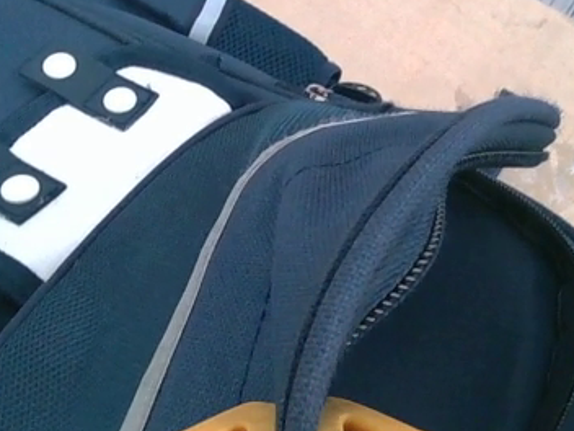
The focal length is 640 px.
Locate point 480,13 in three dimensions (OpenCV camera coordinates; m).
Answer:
(0.153, -0.160, 0.499)

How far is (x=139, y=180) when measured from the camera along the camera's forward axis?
0.242 meters

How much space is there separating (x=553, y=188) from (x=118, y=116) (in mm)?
287

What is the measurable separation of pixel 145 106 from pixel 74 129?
31 millimetres

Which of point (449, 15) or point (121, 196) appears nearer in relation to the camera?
point (121, 196)

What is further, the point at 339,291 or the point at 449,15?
the point at 449,15

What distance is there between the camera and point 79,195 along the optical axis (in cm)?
23.7

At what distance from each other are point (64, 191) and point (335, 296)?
0.589ft

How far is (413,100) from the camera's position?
1.416 feet

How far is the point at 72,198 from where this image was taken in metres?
0.236

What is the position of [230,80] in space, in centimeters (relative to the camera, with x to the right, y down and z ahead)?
(-2.5, -6.1, 28.4)

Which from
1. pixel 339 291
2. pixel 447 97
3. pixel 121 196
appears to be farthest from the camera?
pixel 447 97

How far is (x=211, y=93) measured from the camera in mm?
276

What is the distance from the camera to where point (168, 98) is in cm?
27.3

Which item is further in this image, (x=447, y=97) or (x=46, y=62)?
(x=447, y=97)

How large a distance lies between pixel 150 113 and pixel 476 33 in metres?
0.312

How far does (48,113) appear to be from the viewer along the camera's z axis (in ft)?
0.857

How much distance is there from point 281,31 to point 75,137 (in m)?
0.130

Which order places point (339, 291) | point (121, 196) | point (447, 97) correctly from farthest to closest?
1. point (447, 97)
2. point (121, 196)
3. point (339, 291)

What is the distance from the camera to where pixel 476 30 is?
48.6 cm

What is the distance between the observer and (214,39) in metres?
0.323

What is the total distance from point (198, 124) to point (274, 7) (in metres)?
0.226

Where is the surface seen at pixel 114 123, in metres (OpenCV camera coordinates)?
(-0.071, -0.038, 0.261)
